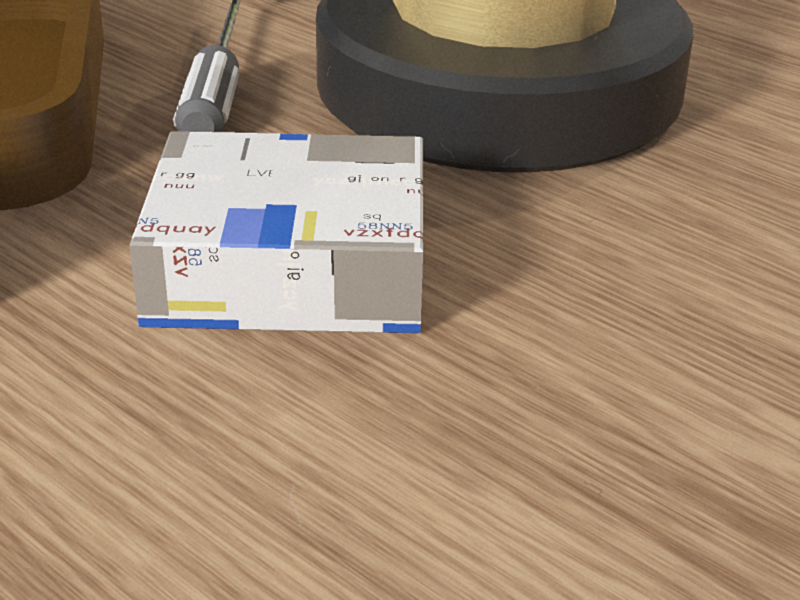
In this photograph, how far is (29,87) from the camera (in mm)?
485

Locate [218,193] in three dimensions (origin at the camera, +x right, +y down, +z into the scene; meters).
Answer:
(-0.052, -0.030, 0.369)

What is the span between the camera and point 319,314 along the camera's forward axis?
0.358 metres

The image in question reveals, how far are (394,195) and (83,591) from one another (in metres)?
0.146

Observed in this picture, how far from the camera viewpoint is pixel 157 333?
35.9 centimetres

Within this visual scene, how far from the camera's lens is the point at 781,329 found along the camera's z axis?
1.203ft

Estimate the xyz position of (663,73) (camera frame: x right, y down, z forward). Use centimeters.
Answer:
(9.0, -7.8, 44.3)

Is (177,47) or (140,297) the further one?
(177,47)

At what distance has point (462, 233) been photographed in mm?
408

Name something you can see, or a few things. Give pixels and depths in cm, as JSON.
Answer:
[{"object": "box", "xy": [282, 234], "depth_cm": 35.1}]

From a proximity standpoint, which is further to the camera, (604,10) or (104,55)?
(104,55)

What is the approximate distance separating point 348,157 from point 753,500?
0.158 m

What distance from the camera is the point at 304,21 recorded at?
0.553 meters

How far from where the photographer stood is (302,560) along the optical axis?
0.945 ft

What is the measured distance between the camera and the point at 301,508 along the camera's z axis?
0.302 metres

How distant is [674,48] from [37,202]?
0.730ft

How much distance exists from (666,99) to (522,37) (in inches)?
2.21

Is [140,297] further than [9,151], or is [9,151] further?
[9,151]
